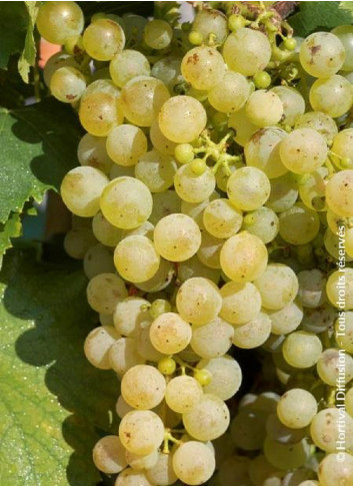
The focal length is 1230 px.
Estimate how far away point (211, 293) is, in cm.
34.9
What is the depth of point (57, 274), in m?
0.423
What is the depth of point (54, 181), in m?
0.399
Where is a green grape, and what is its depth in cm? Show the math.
Pixel: (126, 203)
Edges: (111, 182), (140, 225)
Size in pixels = √((140 − 111)² + (225 − 182)²) = 52 px
Physical size ≈ 1.5 cm
Depth = focal length × physical size / size in pixels = 1230 × 1.5 / 52 = 35.5 cm
